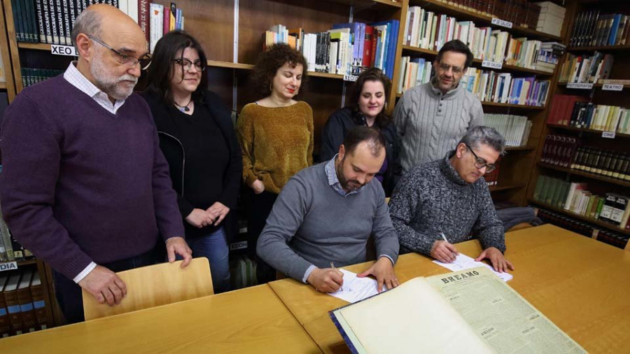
Operator: am i right that the red book @ x=368, y=45 is further from camera than the dark trousers @ x=73, y=289
Return JSON.
Robot: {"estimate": true}
Operator: am i right that the curly-haired woman @ x=274, y=136 is further from camera than the man in grey cardigan @ x=333, y=218
Return JSON.
Robot: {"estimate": true}
Operator: am i right that pixel x=334, y=40 is further from camera than the woman with dark hair and glasses @ x=197, y=148
Return JSON.
Robot: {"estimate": true}
